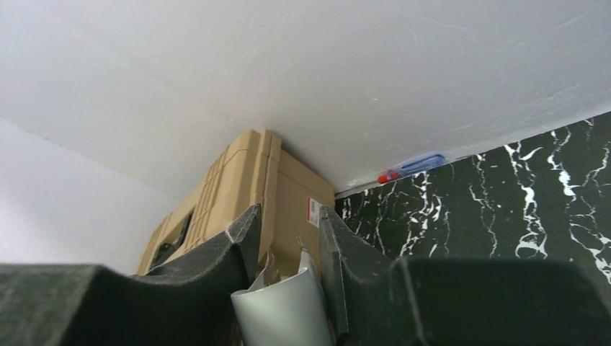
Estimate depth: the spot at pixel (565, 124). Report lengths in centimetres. Approximately 33.3 centimetres.
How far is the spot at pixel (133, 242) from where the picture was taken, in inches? I'd say 30.4 inches.
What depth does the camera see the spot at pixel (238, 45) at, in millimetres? Looks like 412 millimetres.
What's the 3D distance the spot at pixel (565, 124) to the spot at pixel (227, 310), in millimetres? Best guess: 400 millimetres.
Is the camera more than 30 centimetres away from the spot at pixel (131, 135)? yes
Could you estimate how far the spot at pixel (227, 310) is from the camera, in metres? 0.089 metres or so.
